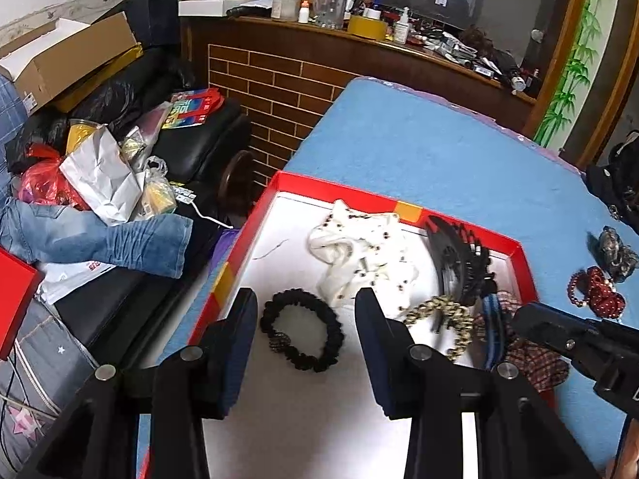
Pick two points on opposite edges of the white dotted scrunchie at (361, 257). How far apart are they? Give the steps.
True span ≈ 8.3 cm
Edges: (308, 250), (415, 263)
Span in the image = √((415 − 308)² + (263 − 250)²) = 108 px
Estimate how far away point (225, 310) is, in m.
0.189
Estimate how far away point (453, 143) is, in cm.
45.6
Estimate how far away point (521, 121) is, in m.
0.685
